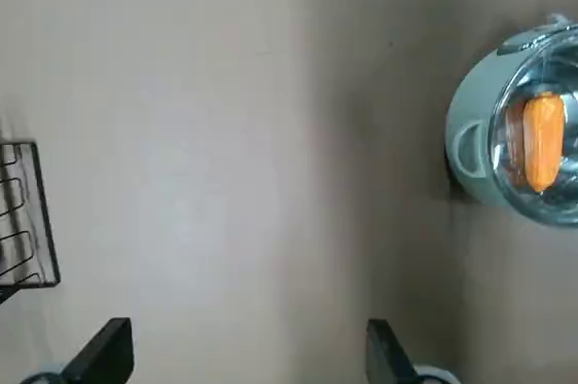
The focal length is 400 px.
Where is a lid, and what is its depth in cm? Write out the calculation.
Pixel: (544, 130)
Endpoints: (544, 39), (544, 223)
Size in the image = 223 - 39 = 184 px
Physical size ~ 21.7 cm
Depth = focal length * physical size / size in the image = 400 * 21.7 / 184 = 47.2 cm
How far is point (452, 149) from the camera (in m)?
0.54
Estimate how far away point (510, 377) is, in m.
0.68
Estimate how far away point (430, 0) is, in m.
0.56
